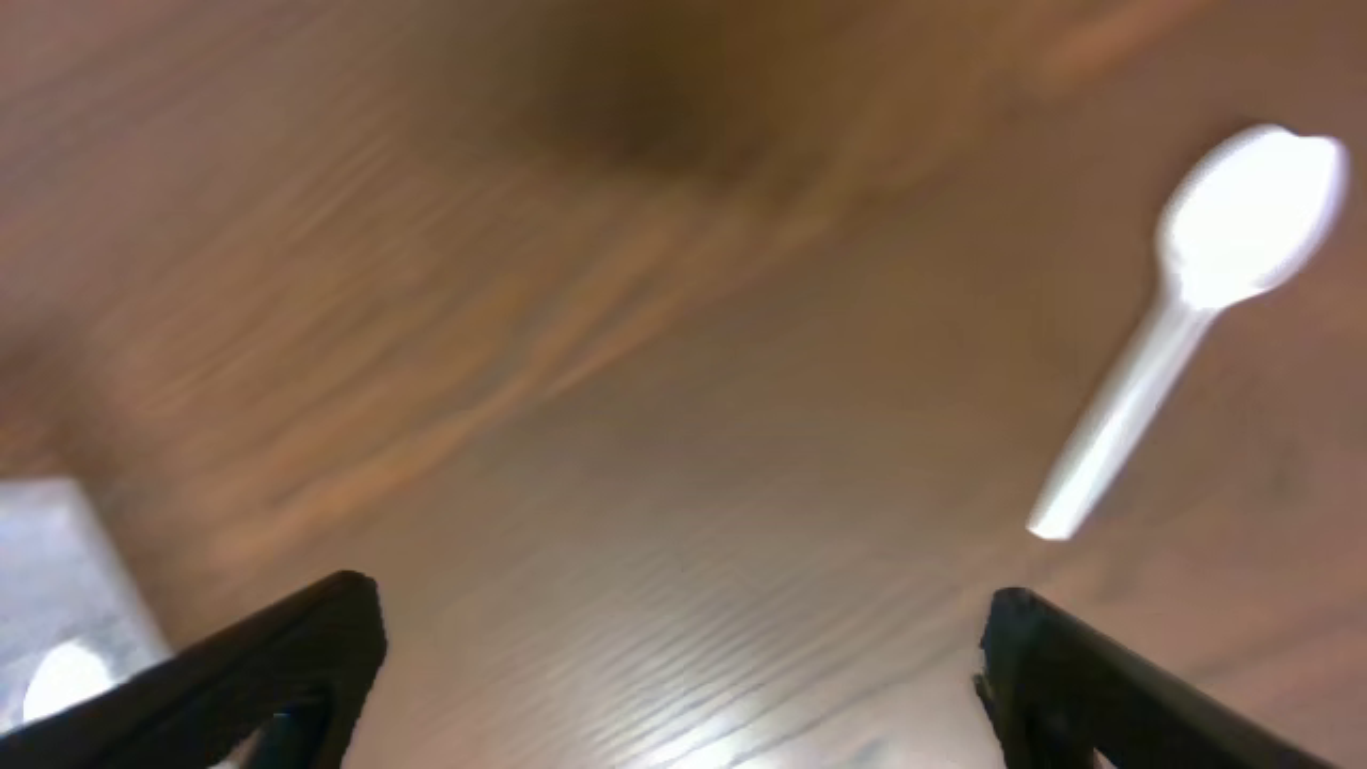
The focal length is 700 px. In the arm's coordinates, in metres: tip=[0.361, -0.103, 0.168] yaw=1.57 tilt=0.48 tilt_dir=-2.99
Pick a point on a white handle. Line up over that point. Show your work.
White handle: pixel (1107, 434)
Where the gripper would land: (714, 492)
Gap right in the image ≈ 0.149 m
Gap up in the image ≈ 0.024 m
Image right, in the arm's axes = (cos(yaw), sin(yaw)) = (cos(1.57), sin(1.57)) = (0.001, 1.000)
Image up, in the arm's axes = (-sin(yaw), cos(yaw)) = (-1.000, 0.001)
Move = gap right * image right + gap up * image up = 0.149 * (0.001, 1.000) + 0.024 * (-1.000, 0.001) = (-0.024, 0.149) m
Goal = tip + move = (0.361, -0.103) + (-0.024, 0.149) = (0.337, 0.046) m
Distance to move = sqrt((-0.024)^2 + 0.149^2) = 0.151 m
Lined up before moving (within 0.02 m)? 0.151 >= 0.02, so no
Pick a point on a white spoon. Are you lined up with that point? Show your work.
White spoon: pixel (1254, 201)
Where the gripper would land: (714, 492)
Gap right in the image ≈ 0.203 m
Gap up in the image ≈ 0.113 m
Image right, in the arm's axes = (cos(yaw), sin(yaw)) = (cos(1.57), sin(1.57)) = (0.001, 1.000)
Image up, in the arm's axes = (-sin(yaw), cos(yaw)) = (-1.000, 0.001)
Move = gap right * image right + gap up * image up = 0.203 * (0.001, 1.000) + 0.113 * (-1.000, 0.001) = (-0.113, 0.203) m
Goal = tip + move = (0.361, -0.103) + (-0.113, 0.203) = (0.248, 0.100) m
Distance to move = sqrt((-0.113)^2 + 0.203^2) = 0.232 m
Lined up (within 0.02 m)? 0.232 >= 0.02, so no
